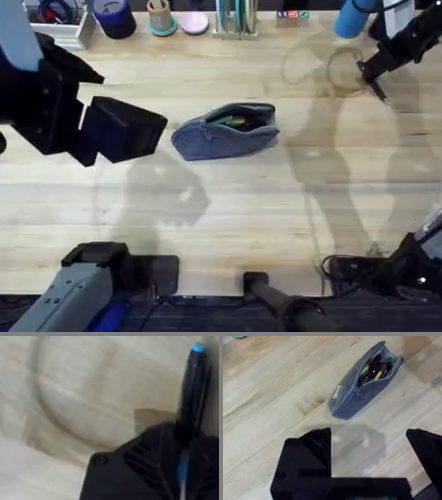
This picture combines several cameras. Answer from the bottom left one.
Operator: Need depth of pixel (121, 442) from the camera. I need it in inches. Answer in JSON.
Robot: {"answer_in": 8.5}
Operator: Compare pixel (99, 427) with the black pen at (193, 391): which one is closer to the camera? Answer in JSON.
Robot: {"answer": "black pen at (193, 391)"}
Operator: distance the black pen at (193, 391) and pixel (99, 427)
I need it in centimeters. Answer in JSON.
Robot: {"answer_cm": 6.7}
